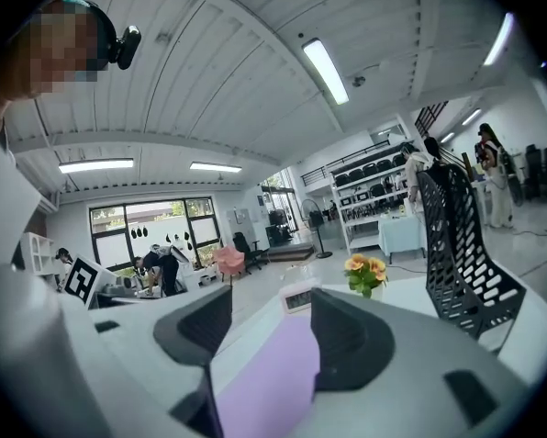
### What depth would a depth sensor at the camera report for the spot at 376,241?
A) 165 centimetres B) 348 centimetres C) 240 centimetres
C) 240 centimetres

### Guess how far the spot at 276,211 is from the lens.
A) 534 centimetres B) 247 centimetres
A) 534 centimetres

### For the spot at 262,350 and the spot at 168,152, whose distance to the camera is larger?
A) the spot at 168,152 B) the spot at 262,350
A) the spot at 168,152

### What's the z-distance of the spot at 167,188 from the camera?
A) 30 centimetres B) 65 centimetres C) 143 centimetres D) 313 centimetres
D) 313 centimetres

### What distance is the spot at 367,120 from the camera at?
A) 1148 centimetres B) 527 centimetres C) 111 centimetres D) 242 centimetres
D) 242 centimetres

### What is the distance between the spot at 376,241 and the spot at 167,188, measured point to point?
A) 835 centimetres B) 511 centimetres C) 1363 centimetres
B) 511 centimetres

